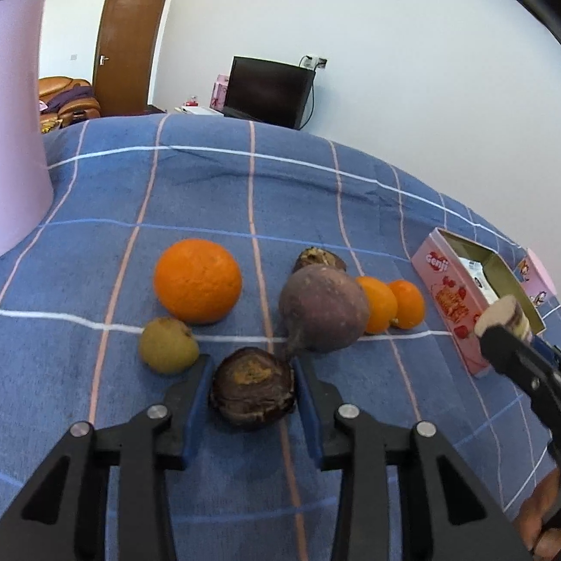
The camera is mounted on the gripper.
Can I get the width of the big orange @ (x=196, y=279)? Give it in mm. Roughly is fine.
Around 45 mm.

Of the dark round fruit @ (x=252, y=392) and the big orange @ (x=196, y=279), which one is farther from the camera?
The big orange.

Distance of the small green fruit @ (x=168, y=347) from the lens? Give it in mm. Roughly is fine.
Around 109 mm.

